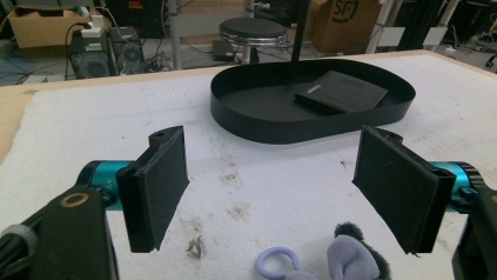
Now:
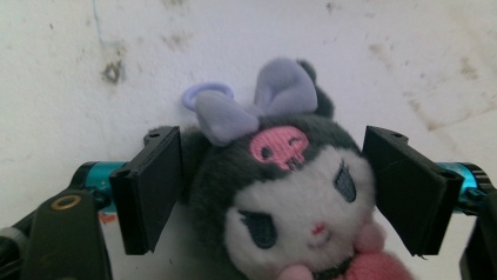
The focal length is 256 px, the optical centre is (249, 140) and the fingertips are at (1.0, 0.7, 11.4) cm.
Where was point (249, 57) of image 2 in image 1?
[297, 217]
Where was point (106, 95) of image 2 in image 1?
[193, 271]
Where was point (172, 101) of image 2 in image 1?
[247, 270]
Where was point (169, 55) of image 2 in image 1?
[236, 226]
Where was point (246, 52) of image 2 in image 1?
[293, 213]
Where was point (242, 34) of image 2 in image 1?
[286, 198]
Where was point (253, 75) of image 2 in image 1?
[305, 236]
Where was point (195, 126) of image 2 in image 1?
out of view
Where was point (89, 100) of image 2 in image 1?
[181, 278]
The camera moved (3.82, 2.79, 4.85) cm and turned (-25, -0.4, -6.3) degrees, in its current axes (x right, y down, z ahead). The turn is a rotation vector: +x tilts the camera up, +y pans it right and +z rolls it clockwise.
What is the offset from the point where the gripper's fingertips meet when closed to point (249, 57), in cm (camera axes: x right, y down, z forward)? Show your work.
In image 1: (297, 217)
Lens distortion: small
Corrected for the turn = (297, 217) rotated by (25, 0.4, 6.3) degrees = (295, 108)
Shift in y = 108 − 57 = 51 px
Pixels from centre = 108 − 140 = -32 px
Depth = (focal length × move down − pixels from centre × move ahead) ÷ shift = (256 × 2.79 − (-32) × 4.85) ÷ 51 = (714.24 − (-155.2)) ÷ 51 = 869.44 ÷ 51 = 17.0 cm
Right of the camera = (x − centre x) × depth ÷ focal length = (249 − 249) × 17.0 ÷ 256 = 0.0 cm
Down from the camera = (y − centre y) × depth ÷ focal length = (57 − 140) × 17.0 ÷ 256 = -5.5 cm
From the fingertips = (right, down, depth) − fingertips = (0.0, -5.5, 17.0) − (1.0, 0.7, 11.4) = (-1.0, -6.2, 5.6) cm
Is that point where the fingertips would close? no
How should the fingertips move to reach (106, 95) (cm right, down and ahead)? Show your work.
In image 1: (193, 271)
Lens distortion: small
Corrected for the turn = (193, 271) rotated by (25, 0.4, 6.3) degrees = (194, 144)
Shift in x = 194 − 106 = 88 px
Pixels from centre = 194 − 249 = -55 px
Depth = (focal length × move right − pixels from centre × move ahead) ÷ shift = (256 × 3.82 − (-55) × 4.85) ÷ 88 = (977.92 − (-266.75)) ÷ 88 = 1244.67 ÷ 88 = 14.1 cm
Right of the camera = (x − centre x) × depth ÷ focal length = (106 − 249) × 14.1 ÷ 256 = -7.9 cm
Down from the camera = (y − centre y) × depth ÷ focal length = (95 − 140) × 14.1 ÷ 256 = -2.5 cm
From the fingertips = (right, down, depth) − fingertips = (-7.9, -2.5, 14.1) − (1.0, 0.7, 11.4) = (-8.9, -3.2, 2.7) cm
Is that point where the fingertips would close? no
